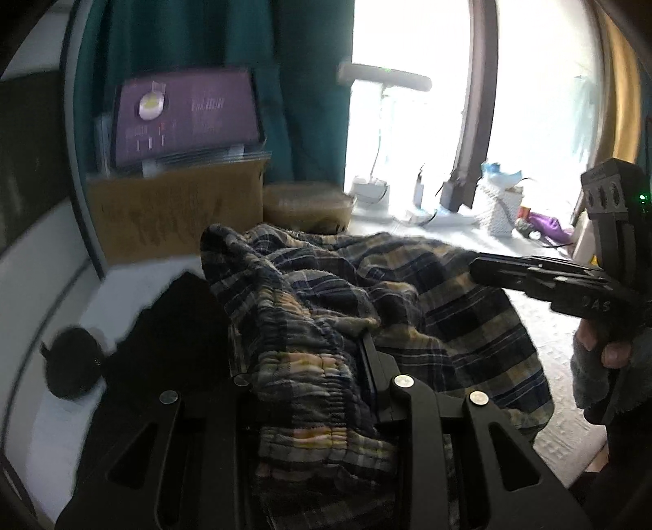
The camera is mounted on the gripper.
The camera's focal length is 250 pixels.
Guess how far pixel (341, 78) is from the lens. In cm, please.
30.3

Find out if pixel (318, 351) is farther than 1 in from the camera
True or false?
True

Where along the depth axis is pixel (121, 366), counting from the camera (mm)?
143

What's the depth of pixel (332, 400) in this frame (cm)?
6.4

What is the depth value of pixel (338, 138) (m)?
0.410

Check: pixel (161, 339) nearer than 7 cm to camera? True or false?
False

